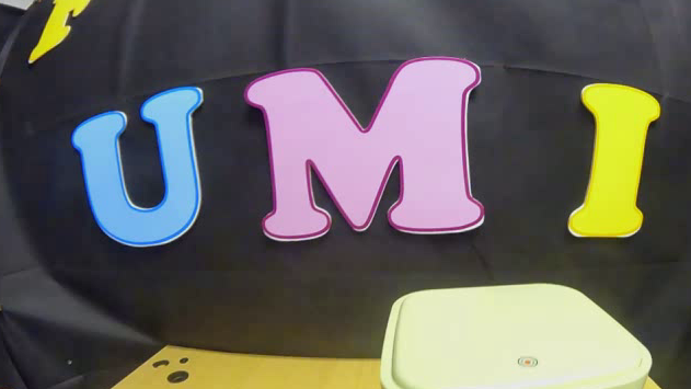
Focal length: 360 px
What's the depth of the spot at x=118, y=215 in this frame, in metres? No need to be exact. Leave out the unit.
0.60
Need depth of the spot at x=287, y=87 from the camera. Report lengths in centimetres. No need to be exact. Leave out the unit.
52
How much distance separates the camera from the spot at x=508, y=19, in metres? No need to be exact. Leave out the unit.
0.44
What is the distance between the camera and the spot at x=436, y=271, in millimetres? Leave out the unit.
551
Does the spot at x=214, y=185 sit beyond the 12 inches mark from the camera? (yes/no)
Yes.
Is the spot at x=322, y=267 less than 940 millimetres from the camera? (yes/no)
Yes.
